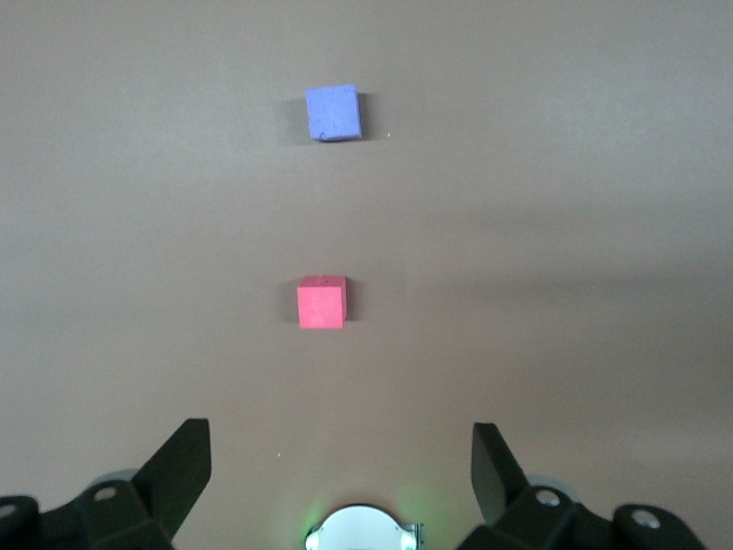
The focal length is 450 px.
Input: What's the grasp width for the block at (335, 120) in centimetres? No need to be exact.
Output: 6cm
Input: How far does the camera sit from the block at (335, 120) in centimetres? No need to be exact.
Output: 55cm
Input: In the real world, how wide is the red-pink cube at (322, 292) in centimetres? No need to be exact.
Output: 6cm
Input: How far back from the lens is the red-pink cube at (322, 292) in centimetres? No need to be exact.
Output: 60cm
